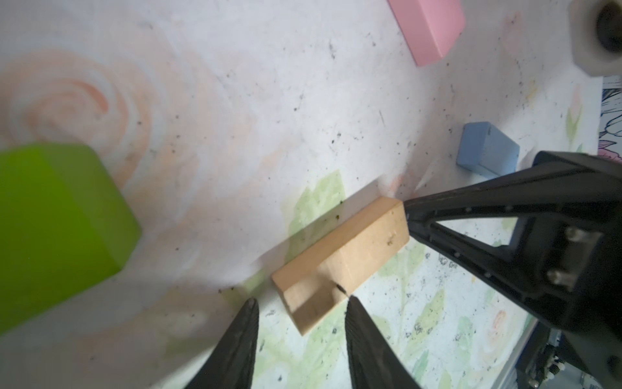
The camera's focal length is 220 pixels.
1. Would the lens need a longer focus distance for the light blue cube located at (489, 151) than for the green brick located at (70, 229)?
Yes.
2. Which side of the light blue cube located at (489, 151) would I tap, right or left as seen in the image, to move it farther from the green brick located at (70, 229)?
Left.
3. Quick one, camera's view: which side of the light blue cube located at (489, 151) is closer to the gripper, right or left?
Left.
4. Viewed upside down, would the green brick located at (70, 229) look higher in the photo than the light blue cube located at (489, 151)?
Yes.
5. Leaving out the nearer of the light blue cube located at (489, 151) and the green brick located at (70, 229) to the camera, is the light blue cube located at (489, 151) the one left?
Yes.
